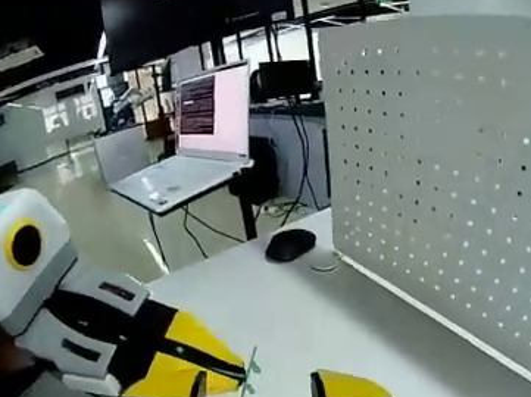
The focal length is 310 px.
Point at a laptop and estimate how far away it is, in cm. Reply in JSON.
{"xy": [211, 155], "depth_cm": 80.4}
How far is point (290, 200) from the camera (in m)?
2.756
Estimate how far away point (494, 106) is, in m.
0.209
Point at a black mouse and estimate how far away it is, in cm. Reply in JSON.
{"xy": [289, 246], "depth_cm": 56.1}
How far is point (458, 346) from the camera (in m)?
0.310
